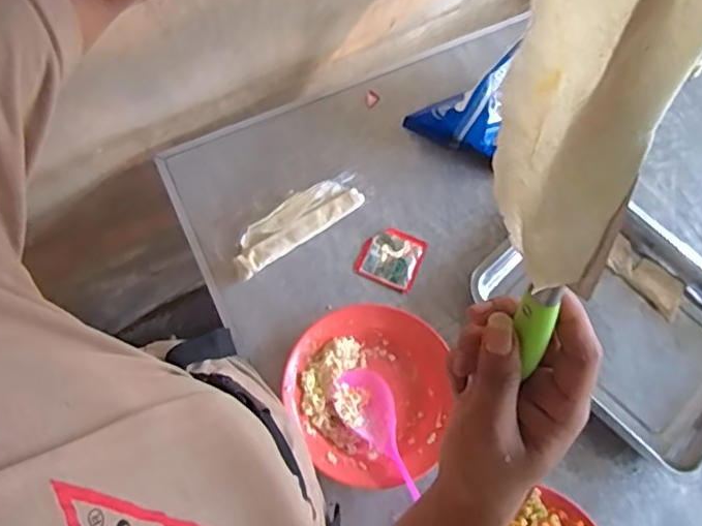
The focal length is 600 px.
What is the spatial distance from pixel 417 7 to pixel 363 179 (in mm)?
259

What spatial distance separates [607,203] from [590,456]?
60.1 centimetres

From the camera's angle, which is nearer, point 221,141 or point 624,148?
point 624,148

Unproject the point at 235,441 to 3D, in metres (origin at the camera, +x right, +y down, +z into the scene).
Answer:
(-0.078, 0.121, 0.405)

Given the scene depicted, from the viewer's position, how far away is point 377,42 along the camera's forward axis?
0.89m

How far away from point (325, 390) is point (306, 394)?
0.02 metres

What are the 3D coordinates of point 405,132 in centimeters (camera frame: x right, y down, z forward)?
(7.8, -18.7, 86.9)

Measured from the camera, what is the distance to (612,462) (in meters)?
0.74

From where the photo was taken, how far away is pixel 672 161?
861 mm

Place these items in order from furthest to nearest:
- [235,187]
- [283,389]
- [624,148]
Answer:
[235,187]
[283,389]
[624,148]

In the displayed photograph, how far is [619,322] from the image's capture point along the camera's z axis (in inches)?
31.75

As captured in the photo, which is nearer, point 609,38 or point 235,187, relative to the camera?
point 609,38

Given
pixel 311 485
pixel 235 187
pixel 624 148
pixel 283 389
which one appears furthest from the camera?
pixel 235 187

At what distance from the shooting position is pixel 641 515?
72.5cm

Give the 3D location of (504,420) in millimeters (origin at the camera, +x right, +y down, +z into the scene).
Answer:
(79, 81, 316)

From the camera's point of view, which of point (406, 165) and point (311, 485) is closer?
point (311, 485)

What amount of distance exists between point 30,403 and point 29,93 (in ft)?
0.47

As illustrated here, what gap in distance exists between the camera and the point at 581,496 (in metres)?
0.72

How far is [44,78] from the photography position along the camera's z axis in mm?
280

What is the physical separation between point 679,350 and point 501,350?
60.1 centimetres

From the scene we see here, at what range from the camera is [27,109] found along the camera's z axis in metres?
0.28

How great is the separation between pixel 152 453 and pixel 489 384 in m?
0.18

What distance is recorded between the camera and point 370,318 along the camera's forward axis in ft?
2.50
